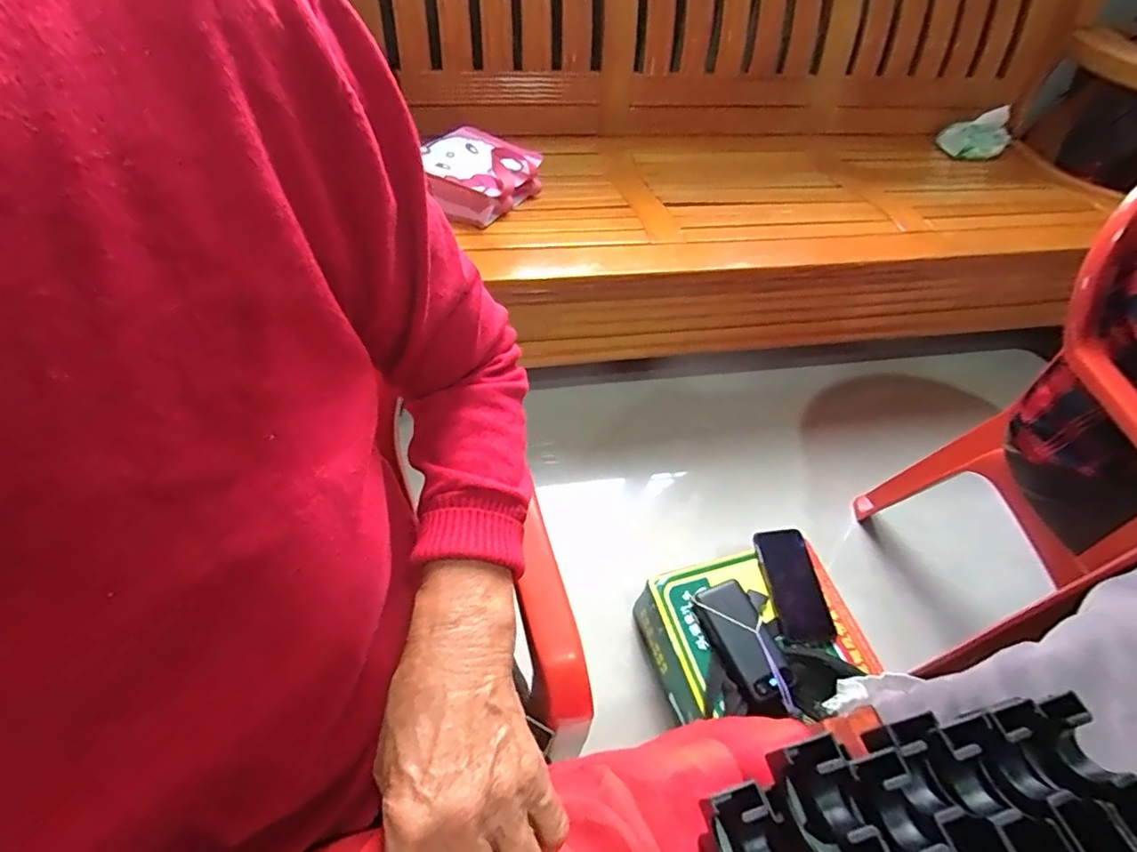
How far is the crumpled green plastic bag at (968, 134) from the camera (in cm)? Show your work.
Endpoints: (934, 142), (1010, 116)
True size ≈ 19.9 cm
Size in pixels = √((1010 − 934)² + (142 − 116)²) = 80 px
Focal length ≈ 550 px
Distance from the camera = focal length × true size / size in pixels = 550 × 19.9 / 80 = 136.8 cm
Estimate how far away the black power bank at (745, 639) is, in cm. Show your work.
Endpoints: (714, 586), (783, 716)
True size ≈ 19.9 cm
Size in pixels = √((783 − 714)² + (716 − 586)²) = 147 px
Distance from the camera = focal length × true size / size in pixels = 550 × 19.9 / 147 = 74.5 cm
